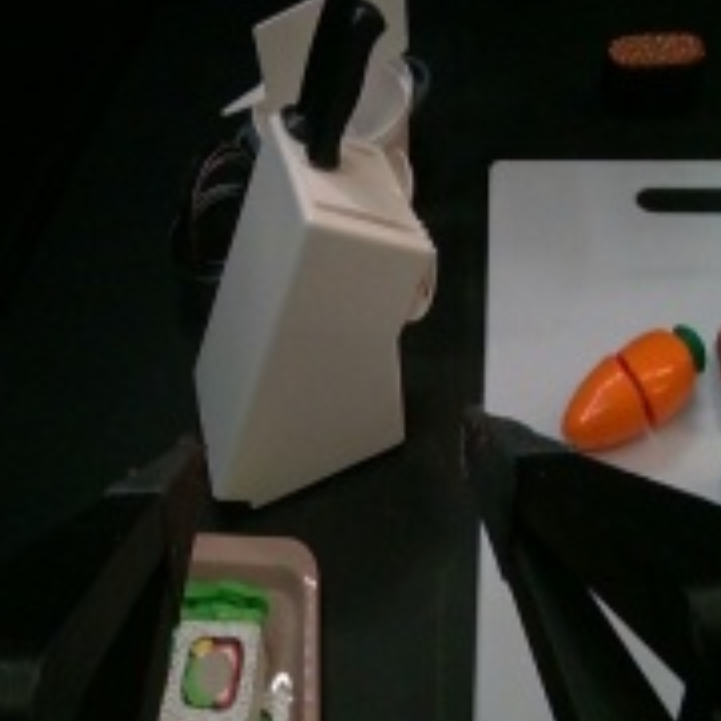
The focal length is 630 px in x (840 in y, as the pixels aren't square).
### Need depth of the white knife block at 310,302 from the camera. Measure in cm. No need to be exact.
~30 cm.

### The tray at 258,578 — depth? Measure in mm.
~326 mm.

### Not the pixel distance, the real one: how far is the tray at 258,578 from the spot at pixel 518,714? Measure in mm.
~135 mm.

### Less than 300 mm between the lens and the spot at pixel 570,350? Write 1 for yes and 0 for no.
0

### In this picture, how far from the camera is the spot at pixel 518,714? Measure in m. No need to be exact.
~0.29 m.

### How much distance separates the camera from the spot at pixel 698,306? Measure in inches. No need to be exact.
~17 in.

